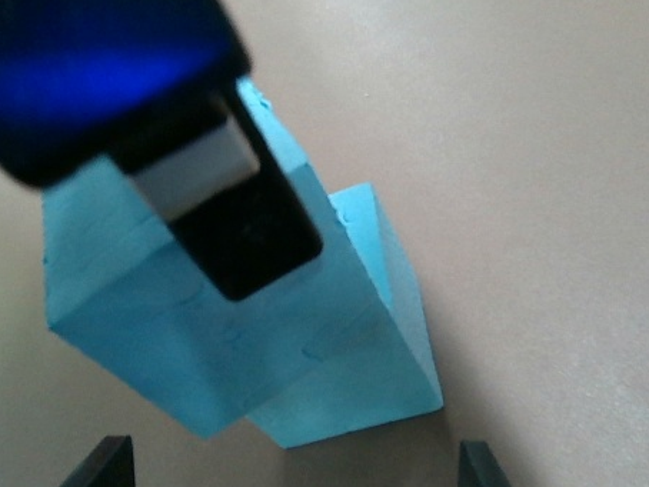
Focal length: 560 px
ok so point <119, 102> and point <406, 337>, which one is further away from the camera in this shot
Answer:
Point <406, 337>.
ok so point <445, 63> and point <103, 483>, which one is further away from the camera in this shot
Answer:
Point <445, 63>.
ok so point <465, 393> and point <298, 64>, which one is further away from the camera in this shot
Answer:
Point <298, 64>.
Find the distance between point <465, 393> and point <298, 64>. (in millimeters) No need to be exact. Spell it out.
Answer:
Two hundred seventy-three millimetres.
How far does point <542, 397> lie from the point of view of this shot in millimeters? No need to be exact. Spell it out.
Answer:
One hundred eighty-one millimetres.
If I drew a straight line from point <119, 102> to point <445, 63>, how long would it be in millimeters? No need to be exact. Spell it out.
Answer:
Two hundred eighty-one millimetres.
